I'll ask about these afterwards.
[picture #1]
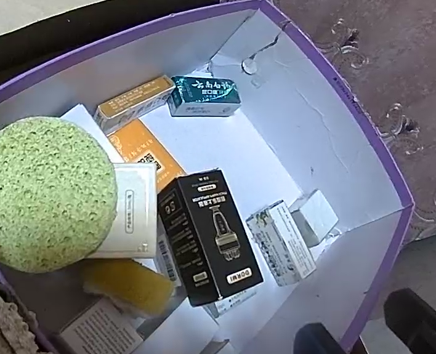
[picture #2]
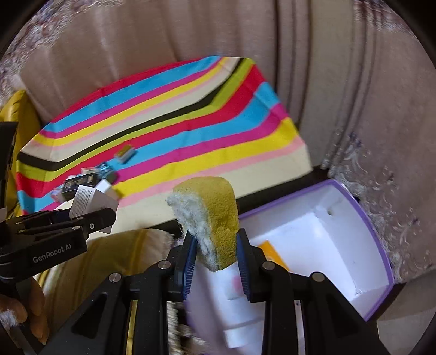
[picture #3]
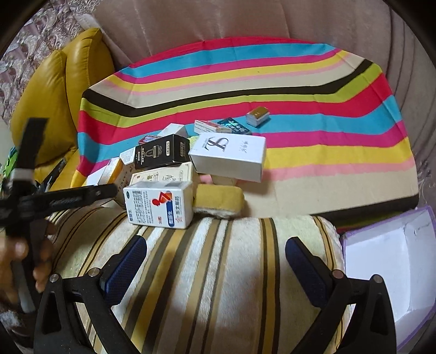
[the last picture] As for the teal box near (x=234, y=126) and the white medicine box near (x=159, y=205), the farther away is the teal box.
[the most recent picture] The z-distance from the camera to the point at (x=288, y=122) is thirty centimetres.
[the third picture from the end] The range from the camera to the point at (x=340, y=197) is thirty-nine centimetres.
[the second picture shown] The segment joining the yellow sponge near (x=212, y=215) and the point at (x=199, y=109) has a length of forty-five centimetres.
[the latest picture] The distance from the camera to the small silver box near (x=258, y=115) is twenty-eight centimetres.
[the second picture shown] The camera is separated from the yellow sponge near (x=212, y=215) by ten centimetres.
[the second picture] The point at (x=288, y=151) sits thirty-two centimetres from the camera.
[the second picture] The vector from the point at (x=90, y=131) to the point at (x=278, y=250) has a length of seventy-one centimetres.
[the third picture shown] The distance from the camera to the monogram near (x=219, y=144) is nineteen centimetres.
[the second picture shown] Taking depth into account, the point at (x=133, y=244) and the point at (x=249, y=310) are twenty-two centimetres apart.
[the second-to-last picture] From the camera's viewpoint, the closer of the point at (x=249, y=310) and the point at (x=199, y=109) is the point at (x=249, y=310).
